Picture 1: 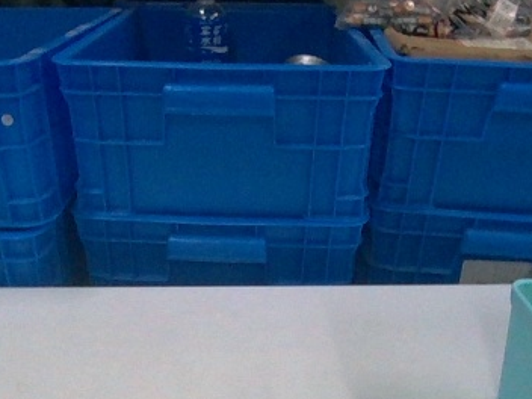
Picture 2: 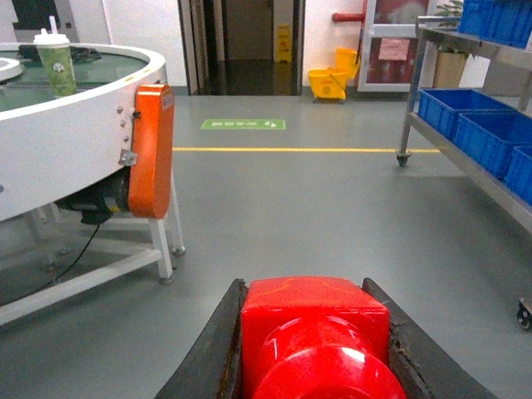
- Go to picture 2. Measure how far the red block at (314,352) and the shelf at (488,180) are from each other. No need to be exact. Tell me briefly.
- roughly 178 cm
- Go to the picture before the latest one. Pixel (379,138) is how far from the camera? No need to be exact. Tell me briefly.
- Estimated at 67 cm.
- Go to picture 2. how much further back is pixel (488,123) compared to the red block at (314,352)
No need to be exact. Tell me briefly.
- About 189 cm further away.
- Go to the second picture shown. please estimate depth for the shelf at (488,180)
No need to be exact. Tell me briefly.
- Roughly 157 cm from the viewpoint.
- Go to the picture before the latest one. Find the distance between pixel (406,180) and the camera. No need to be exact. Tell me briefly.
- About 67 cm.
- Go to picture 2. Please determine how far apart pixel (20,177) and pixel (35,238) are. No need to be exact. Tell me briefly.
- It's about 82 cm.
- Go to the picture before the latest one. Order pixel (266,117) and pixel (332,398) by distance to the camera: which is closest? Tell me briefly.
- Pixel (332,398), by the look of it.
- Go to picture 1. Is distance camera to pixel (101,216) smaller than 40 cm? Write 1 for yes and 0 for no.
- 0
